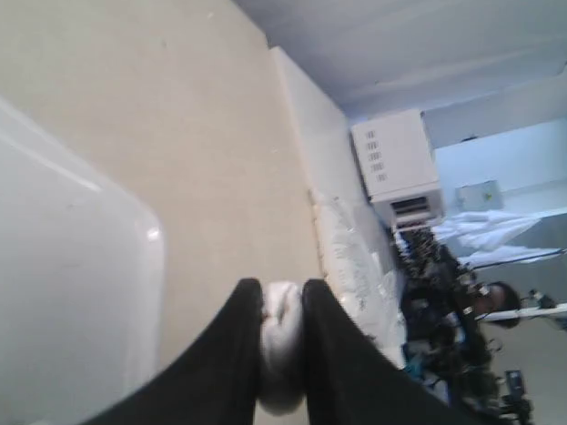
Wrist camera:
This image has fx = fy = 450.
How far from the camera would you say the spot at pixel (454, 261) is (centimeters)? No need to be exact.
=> 168 centimeters
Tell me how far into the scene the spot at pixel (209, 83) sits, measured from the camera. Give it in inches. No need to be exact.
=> 22 inches
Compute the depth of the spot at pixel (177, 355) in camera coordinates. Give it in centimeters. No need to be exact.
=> 34 centimeters
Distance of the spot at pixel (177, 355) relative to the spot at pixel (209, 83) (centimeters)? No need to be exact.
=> 34 centimeters
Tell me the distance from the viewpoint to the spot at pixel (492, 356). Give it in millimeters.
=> 1478 millimeters
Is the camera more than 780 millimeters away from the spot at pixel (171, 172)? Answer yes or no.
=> no
